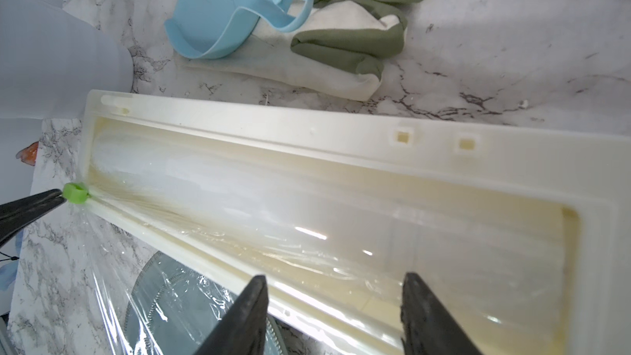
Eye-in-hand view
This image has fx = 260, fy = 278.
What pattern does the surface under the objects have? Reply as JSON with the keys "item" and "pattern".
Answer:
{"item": "surface", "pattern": "marbled with dark veins"}
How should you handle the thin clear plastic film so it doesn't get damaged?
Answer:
Grip it lightly and move it slowly, since thin film can tear or crease easily.
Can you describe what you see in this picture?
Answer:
A long off-white plastic container with clear film in it sits on a marbled surface, with a round clear dish, a folded white and green cloth and a light blue plastic item around it, and dark gripper fingers in view.
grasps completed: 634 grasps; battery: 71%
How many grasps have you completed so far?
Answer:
634 grasps
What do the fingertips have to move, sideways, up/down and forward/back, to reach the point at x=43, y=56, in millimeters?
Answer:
Left by 278 millimeters, then up by 45 millimeters, then forward by 195 millimeters.
